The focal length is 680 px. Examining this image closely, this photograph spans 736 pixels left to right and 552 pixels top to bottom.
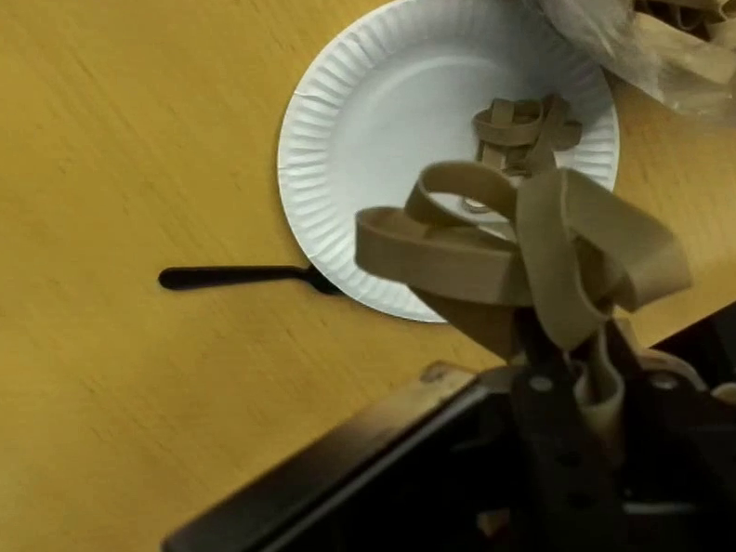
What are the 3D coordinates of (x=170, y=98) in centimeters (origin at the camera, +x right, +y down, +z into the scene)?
(-11.9, -10.9, 43.8)

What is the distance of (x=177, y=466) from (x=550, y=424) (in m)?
0.514

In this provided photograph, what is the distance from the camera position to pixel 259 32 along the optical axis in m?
0.422

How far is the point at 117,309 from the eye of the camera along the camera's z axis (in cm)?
50.3

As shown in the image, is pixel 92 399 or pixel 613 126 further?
pixel 92 399

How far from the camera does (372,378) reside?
1.764 feet

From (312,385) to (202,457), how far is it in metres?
0.112

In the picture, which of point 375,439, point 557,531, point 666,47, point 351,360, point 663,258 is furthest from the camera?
point 351,360

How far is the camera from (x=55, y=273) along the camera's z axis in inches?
19.26

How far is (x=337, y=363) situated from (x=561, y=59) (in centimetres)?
27.3

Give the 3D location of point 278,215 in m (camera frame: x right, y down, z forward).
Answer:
(-0.060, -0.041, 0.474)

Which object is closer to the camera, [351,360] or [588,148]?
[588,148]

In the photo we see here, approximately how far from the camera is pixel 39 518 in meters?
0.586

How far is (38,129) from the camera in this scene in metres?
0.445

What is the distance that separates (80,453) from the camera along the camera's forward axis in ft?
1.832

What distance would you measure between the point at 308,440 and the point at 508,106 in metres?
0.308

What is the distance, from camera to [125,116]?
44.2 cm

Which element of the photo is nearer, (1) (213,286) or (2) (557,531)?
(2) (557,531)

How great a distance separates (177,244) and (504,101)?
9.43 inches

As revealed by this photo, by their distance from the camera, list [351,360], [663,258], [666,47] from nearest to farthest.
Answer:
[663,258] < [666,47] < [351,360]

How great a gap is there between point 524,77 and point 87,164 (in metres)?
0.283

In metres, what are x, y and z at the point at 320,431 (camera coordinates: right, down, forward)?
(-0.038, 0.126, 0.559)

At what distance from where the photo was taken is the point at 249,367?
20.81 inches
